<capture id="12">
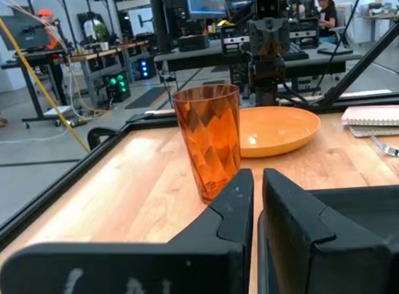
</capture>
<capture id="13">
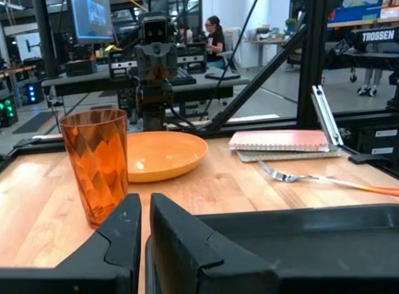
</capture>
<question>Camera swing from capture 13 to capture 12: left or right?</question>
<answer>Left</answer>
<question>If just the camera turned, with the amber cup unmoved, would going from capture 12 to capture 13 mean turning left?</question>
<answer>No</answer>
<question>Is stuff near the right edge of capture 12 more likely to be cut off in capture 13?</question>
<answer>No</answer>
